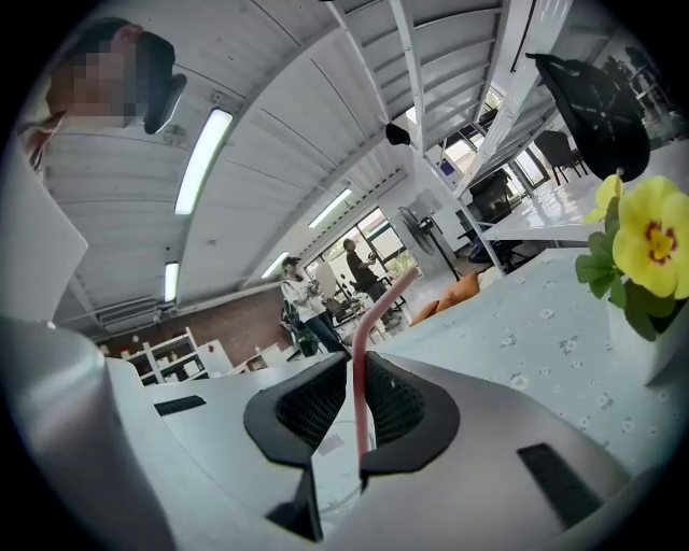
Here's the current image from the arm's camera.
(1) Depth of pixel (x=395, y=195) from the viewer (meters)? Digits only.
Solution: 4.00
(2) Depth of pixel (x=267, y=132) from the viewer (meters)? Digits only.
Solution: 1.45
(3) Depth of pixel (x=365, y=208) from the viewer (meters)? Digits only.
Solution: 4.37
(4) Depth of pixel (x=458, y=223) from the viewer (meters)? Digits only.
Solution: 3.30
